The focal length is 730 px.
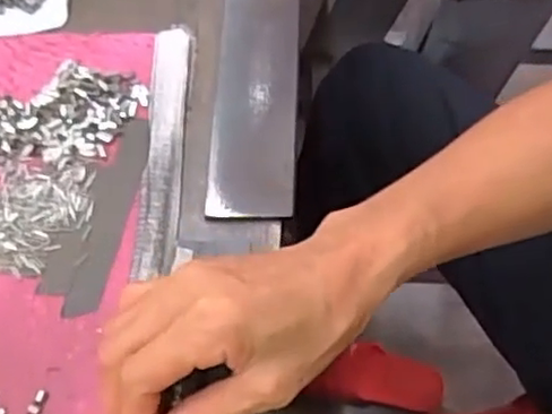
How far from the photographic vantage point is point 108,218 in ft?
1.332

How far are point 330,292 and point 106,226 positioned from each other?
153 millimetres

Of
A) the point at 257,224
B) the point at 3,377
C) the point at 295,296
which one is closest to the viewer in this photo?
the point at 295,296

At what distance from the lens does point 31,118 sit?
43.1cm

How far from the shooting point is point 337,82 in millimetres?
635

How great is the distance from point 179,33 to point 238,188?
118 mm

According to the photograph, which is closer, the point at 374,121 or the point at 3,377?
the point at 3,377

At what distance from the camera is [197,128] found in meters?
0.443

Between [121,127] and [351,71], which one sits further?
[351,71]

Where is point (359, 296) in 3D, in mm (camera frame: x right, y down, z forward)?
(36, 39, 316)

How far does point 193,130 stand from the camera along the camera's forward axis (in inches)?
17.44

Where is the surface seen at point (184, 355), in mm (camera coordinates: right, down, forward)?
(-36, 59, 290)

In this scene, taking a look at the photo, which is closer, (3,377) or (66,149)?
(3,377)

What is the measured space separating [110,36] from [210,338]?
0.812 feet

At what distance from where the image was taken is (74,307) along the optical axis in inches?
15.05

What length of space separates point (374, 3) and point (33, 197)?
2.329ft

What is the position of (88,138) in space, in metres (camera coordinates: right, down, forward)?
(-0.108, -0.039, 0.426)

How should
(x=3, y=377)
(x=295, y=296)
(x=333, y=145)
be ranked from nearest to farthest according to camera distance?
(x=295, y=296) < (x=3, y=377) < (x=333, y=145)

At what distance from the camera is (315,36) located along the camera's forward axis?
1095mm

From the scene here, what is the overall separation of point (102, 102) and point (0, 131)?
0.060m

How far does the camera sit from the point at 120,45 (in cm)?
45.9

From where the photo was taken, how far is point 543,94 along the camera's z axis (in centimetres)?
39.4

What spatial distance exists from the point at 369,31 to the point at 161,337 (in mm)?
835
